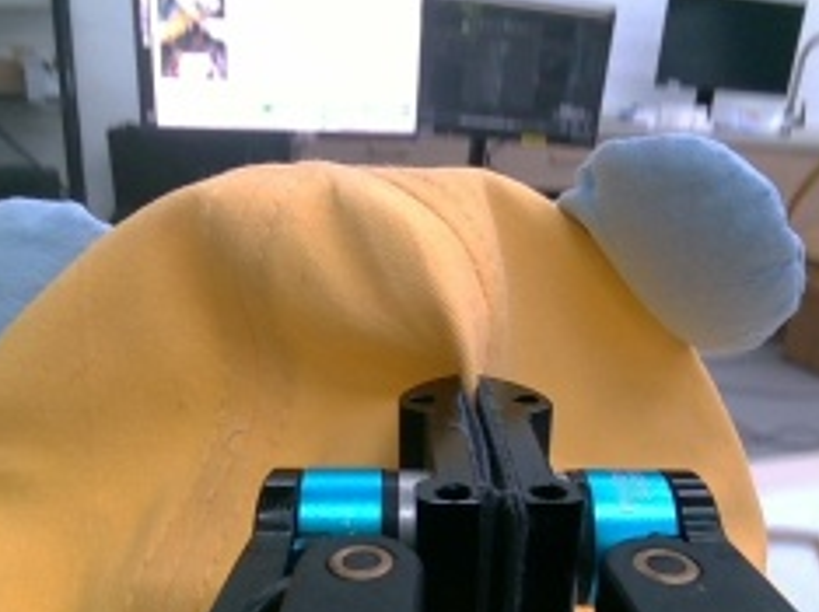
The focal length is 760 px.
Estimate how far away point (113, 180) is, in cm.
273.3
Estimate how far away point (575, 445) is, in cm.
15.3
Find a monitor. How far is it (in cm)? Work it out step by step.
Pixel: (288, 61)
Endpoints: (138, 61), (418, 61)
Apparent size = 418 - 138 = 280 px
Physical size: about 59.0 cm
Depth = focal length * physical size / apparent size = 760 * 59.0 / 280 = 160.1 cm
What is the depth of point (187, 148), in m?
2.594
